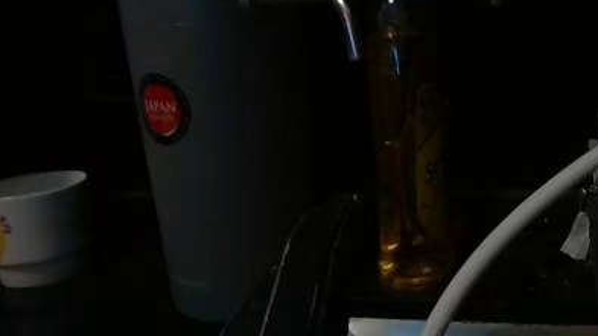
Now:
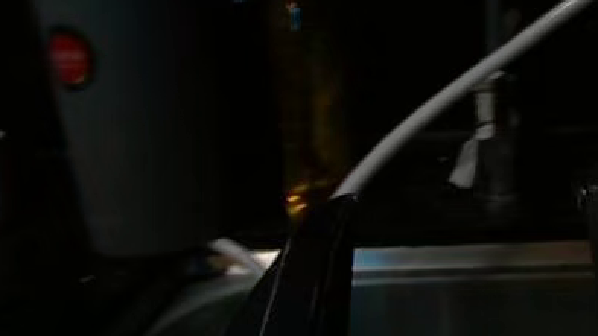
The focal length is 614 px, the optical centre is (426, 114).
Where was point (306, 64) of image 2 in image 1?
[408, 118]
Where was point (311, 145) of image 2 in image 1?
[409, 205]
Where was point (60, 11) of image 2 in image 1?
[155, 59]
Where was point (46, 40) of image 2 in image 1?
[138, 88]
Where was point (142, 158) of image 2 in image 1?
[232, 217]
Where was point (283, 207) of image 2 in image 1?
[378, 270]
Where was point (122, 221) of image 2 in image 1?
[207, 282]
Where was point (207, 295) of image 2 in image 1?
out of view
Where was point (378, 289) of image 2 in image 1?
out of view
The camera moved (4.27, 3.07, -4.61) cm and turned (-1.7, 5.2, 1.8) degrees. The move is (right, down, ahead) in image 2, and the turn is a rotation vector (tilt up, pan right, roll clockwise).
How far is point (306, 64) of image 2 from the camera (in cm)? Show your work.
Match in image 1: (408, 118)
Lens distortion: small
Corrected for the turn = (408, 118) rotated by (1.7, -5.2, -1.8) degrees = (352, 101)
Parallax in x = 352 - 306 = 46 px
Pixels from centre = 352 - 426 = -74 px
Depth = (focal length * move right - pixels from centre * move ahead) / parallax = (614 * 4.27 - (-74) * (-4.61)) / 46 = (2621.78 - 341.14) / 46 = 2280.64 / 46 = 49.6 cm
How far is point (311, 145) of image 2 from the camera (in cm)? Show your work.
Match in image 1: (409, 205)
Lens distortion: small
Corrected for the turn = (409, 205) rotated by (1.7, -5.2, -1.8) degrees = (356, 188)
Parallax in x = 356 - 311 = 45 px
Pixels from centre = 356 - 426 = -70 px
Depth = (focal length * move right - pixels from centre * move ahead) / parallax = (614 * 4.27 - (-70) * (-4.61)) / 45 = (2621.78 - 322.7) / 45 = 2299.08 / 45 = 51.1 cm
